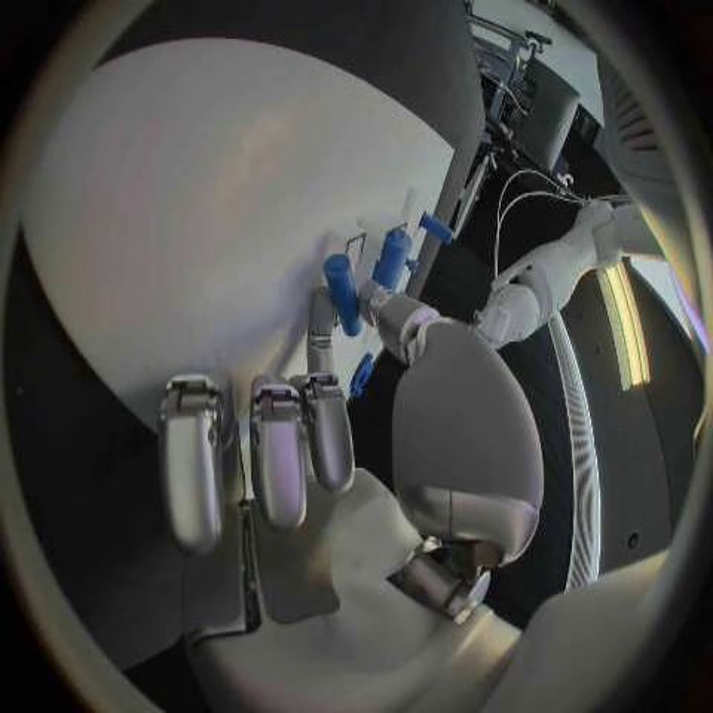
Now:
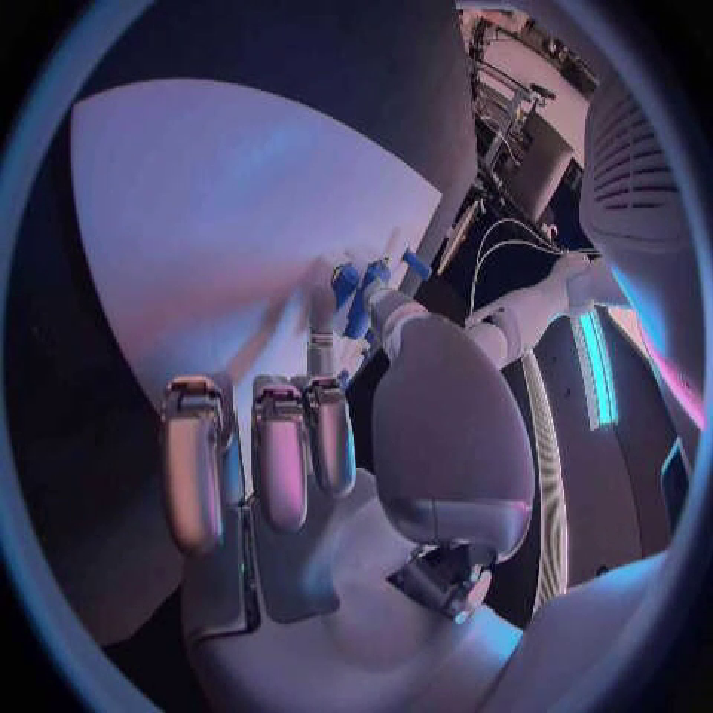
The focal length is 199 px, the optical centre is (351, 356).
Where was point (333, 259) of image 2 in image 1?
[345, 231]
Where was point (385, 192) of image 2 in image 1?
[395, 149]
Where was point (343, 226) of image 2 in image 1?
[353, 193]
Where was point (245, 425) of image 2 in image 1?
hidden
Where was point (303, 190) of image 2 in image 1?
[299, 155]
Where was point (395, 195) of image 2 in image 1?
[407, 152]
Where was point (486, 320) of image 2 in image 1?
[514, 280]
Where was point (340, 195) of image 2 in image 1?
[345, 156]
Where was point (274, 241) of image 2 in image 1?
[271, 221]
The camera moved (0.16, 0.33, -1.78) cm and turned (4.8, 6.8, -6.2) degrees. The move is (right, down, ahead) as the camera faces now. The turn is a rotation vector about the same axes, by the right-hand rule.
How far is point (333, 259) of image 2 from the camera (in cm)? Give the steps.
Match in image 1: (345, 231)
Lens distortion: too large to triangulate
Estimated depth ≈ 14.2 cm
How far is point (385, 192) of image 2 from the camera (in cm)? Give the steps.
Match in image 1: (395, 149)
Lens distortion: too large to triangulate
Estimated depth ≈ 14.6 cm
